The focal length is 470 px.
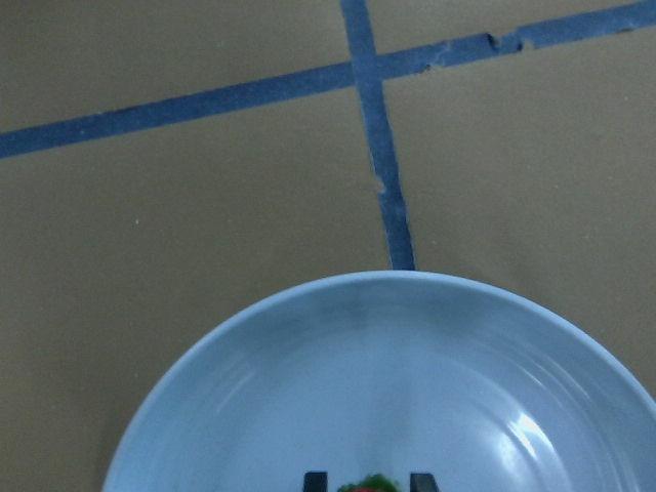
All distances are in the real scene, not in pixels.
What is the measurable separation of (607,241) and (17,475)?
0.241 meters

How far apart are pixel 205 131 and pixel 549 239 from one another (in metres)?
0.135

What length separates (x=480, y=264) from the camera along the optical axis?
176 mm

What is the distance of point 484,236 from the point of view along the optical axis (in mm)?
176

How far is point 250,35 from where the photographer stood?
18.1 cm

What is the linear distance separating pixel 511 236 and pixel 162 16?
0.515ft

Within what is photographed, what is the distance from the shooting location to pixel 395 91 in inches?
7.01

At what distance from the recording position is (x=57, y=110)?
0.603 feet

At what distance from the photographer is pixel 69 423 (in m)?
0.182

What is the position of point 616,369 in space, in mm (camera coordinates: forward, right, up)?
(151, 92, -40)

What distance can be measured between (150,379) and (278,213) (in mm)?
80

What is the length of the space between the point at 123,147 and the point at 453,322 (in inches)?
5.51

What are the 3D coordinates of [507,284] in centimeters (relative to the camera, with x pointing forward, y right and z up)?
(17.5, 6.6, -1.5)

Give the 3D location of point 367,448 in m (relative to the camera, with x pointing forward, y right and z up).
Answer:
(0.173, 0.014, -0.075)

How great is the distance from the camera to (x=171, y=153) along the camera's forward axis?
0.182 m

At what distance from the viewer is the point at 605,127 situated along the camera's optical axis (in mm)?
174

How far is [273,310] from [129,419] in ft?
0.250

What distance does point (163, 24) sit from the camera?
7.19 inches
